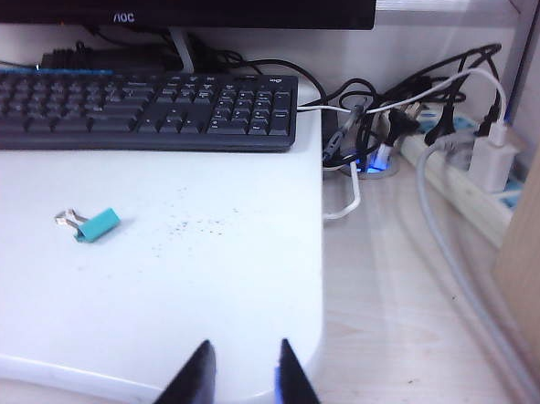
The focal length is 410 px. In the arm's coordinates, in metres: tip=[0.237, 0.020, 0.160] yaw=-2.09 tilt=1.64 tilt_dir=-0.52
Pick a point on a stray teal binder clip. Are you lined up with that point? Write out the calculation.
Stray teal binder clip: at (92, 223)
Where the gripper would land if lowered straight down: below the picture
Error right in the picture ≈ -0.123 m
Error up in the picture ≈ 0.161 m
Picture right, in the arm's axes = (cos(yaw), sin(yaw)) = (cos(-2.09), sin(-2.09)) = (-0.496, -0.868)
Picture up, in the arm's axes = (-sin(yaw), cos(yaw)) = (0.868, -0.496)
Move = error right × picture right + error up × picture up = -0.123 × (-0.496, -0.868) + 0.161 × (0.868, -0.496) = (0.201, 0.027) m
Target = tip + move = (0.237, 0.020) + (0.201, 0.027) = (0.438, 0.047) m
Distance to move = √(0.201² + 0.027²) = 0.203 m
Lined up (within 0.02 m)? 0.203 ≥ 0.02, so no
